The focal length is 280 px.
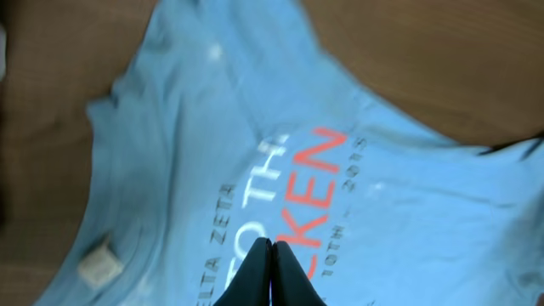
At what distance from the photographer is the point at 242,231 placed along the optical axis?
11.02 inches

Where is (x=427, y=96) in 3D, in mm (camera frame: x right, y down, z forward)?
(190, -71, 338)

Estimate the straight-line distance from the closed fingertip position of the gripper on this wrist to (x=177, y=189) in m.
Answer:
0.181

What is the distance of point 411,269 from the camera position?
14.40 inches

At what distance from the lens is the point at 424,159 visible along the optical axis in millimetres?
349

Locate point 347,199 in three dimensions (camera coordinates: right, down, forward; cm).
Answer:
(8.5, 5.2, 31.7)

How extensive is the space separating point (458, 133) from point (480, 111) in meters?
0.048

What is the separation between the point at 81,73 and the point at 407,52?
331mm

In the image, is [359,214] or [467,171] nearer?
[359,214]

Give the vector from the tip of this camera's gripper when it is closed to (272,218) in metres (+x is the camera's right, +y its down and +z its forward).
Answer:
(0.000, 0.033, 0.194)

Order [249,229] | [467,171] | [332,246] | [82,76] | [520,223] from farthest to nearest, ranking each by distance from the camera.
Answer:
[520,223] > [467,171] > [332,246] > [249,229] > [82,76]

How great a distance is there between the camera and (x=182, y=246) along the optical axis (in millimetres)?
260

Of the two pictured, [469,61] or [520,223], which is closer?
[469,61]

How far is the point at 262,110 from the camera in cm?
27.1

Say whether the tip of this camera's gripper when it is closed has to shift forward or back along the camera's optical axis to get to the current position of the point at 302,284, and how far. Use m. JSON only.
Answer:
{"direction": "back", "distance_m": 0.032}

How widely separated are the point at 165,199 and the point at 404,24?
0.318 meters

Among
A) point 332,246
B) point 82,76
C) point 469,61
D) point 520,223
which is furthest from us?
point 520,223

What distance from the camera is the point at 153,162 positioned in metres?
0.245

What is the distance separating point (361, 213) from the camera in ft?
1.070

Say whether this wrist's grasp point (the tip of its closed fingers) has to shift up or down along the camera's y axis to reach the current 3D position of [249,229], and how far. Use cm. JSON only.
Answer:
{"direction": "down", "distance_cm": 4.3}

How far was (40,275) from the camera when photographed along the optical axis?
0.745 feet

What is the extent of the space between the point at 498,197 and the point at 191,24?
1.552 feet

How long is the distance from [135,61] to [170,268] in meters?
0.189

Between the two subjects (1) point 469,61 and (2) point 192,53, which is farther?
(1) point 469,61

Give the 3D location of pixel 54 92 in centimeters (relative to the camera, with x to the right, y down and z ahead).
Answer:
(-17.1, -4.8, 21.4)

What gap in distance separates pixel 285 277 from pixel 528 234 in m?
0.564

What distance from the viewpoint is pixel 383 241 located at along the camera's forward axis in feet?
1.127
